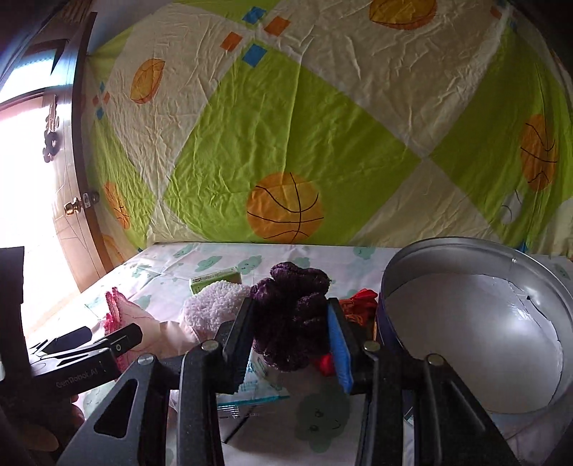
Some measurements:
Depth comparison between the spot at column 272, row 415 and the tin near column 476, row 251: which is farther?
the tin near column 476, row 251
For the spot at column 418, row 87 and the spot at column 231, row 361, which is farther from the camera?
the spot at column 418, row 87
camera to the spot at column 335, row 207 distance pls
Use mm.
roughly 374 mm
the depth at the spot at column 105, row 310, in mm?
roughly 292 mm
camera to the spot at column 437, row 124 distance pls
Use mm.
roughly 246 mm
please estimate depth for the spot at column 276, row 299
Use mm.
roughly 124 mm
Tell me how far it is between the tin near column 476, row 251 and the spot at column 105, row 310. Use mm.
roughly 636 mm
